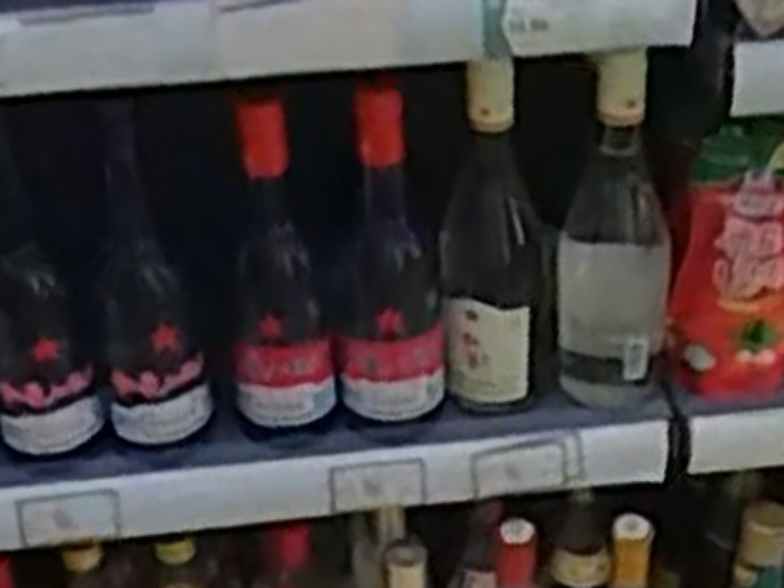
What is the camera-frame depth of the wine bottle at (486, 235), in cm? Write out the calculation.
Opposite edges: (479, 58), (502, 410)
True size across the view ≈ 22.2 cm
Apparent size = √((502 - 479)² + (410 - 58)²) = 353 px
Focal length ≈ 1480 px
Distance from the camera = focal length × true size / apparent size = 1480 × 22.2 / 353 = 93.1 cm
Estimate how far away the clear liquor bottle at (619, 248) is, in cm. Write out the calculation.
Opposite edges: (612, 51), (612, 406)
True size across the view ≈ 22.6 cm
Apparent size = 406 - 51 = 355 px
Distance from the camera = focal length × true size / apparent size = 1480 × 22.6 / 355 = 94.2 cm
